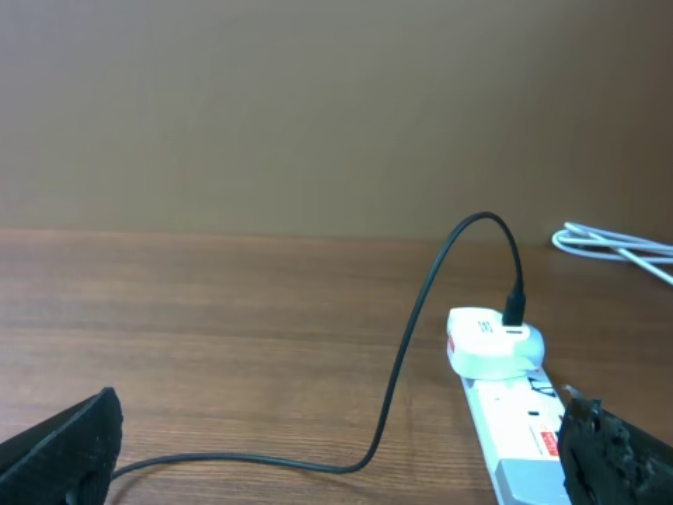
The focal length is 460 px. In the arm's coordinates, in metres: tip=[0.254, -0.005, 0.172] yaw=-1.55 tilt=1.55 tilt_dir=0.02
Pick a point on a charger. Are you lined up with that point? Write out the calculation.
Charger: pixel (495, 348)
Spot straight below the gripper: below the picture
Gap right in the picture: about 0.118 m
Gap up in the picture: about 0.205 m
Picture right, in the arm's axes = (cos(yaw), sin(yaw)) = (cos(-1.55), sin(-1.55)) = (0.021, -1.000)
Picture up, in the arm's axes = (-sin(yaw), cos(yaw)) = (1.000, 0.021)
Move = gap right * picture right + gap up * picture up = 0.118 * (0.021, -1.000) + 0.205 * (1.000, 0.021) = (0.207, -0.114) m
Goal = tip + move = (0.254, -0.005) + (0.207, -0.114) = (0.461, -0.119) m
Length of the move = sqrt(0.207^2 + (-0.114)^2) = 0.236 m
Lined up (within 0.02 m)? 0.236 >= 0.02, so no
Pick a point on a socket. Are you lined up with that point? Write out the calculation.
Socket: pixel (515, 413)
Spot straight below the gripper: below the picture
Gap right in the picture: about 0.127 m
Gap up in the picture: about 0.167 m
Picture right, in the arm's axes = (cos(yaw), sin(yaw)) = (cos(-1.55), sin(-1.55)) = (0.021, -1.000)
Picture up, in the arm's axes = (-sin(yaw), cos(yaw)) = (1.000, 0.021)
Move = gap right * picture right + gap up * picture up = 0.127 * (0.021, -1.000) + 0.167 * (1.000, 0.021) = (0.170, -0.123) m
Goal = tip + move = (0.254, -0.005) + (0.170, -0.123) = (0.424, -0.128) m
Length of the move = sqrt(0.170^2 + (-0.123)^2) = 0.210 m
Lined up (within 0.02 m)? 0.210 >= 0.02, so no
